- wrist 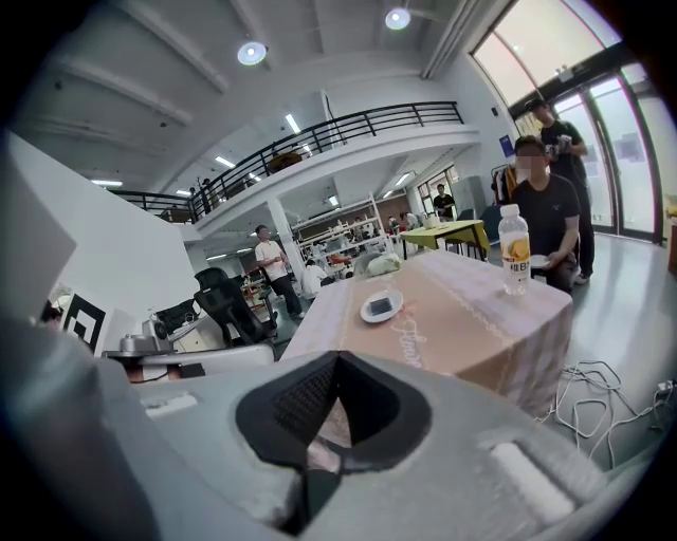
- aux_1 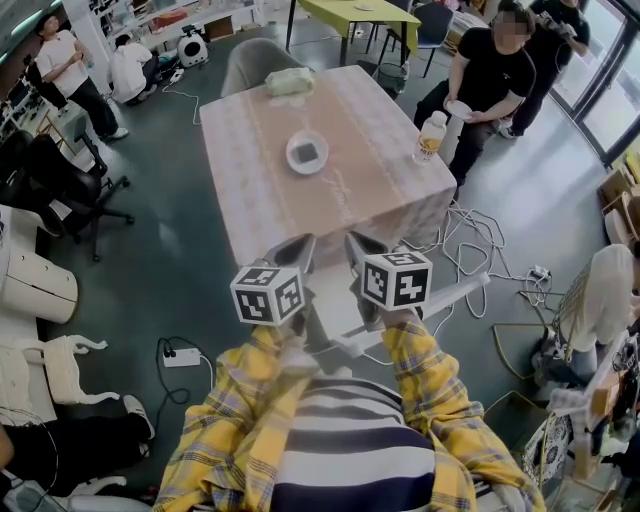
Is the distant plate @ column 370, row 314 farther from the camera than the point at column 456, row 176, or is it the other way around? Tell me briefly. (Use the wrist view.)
That would be the point at column 456, row 176.
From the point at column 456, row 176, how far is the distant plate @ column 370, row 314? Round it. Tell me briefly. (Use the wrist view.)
approx 560 cm
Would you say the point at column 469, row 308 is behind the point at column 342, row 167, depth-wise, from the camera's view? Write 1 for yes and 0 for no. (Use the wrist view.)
0
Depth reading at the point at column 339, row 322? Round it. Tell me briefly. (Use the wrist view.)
It's 46 cm away.
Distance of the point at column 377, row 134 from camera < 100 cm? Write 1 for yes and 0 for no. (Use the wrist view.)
0
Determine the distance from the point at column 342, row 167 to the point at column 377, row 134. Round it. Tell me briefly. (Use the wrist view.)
Somewhere around 118 cm.
